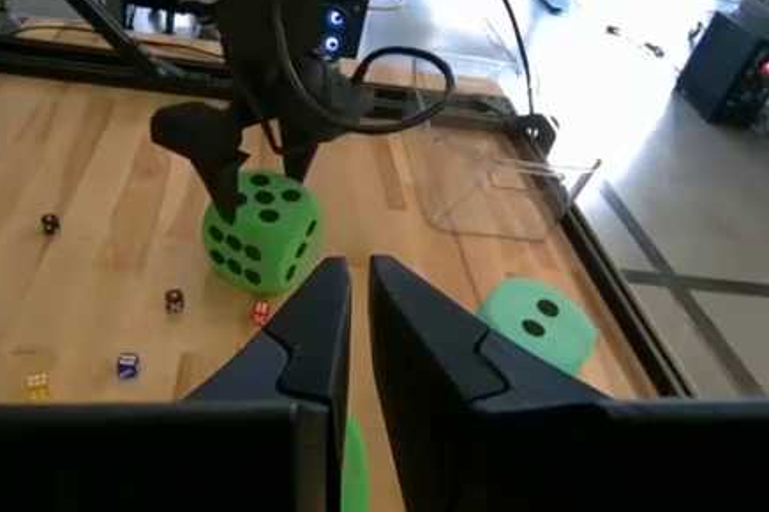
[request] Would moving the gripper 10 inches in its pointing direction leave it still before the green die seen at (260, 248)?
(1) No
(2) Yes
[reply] 2
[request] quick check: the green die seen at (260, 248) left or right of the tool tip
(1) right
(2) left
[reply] 2
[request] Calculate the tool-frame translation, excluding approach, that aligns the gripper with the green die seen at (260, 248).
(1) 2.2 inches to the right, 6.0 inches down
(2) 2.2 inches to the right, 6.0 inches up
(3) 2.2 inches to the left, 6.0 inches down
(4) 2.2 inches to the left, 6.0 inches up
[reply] 3
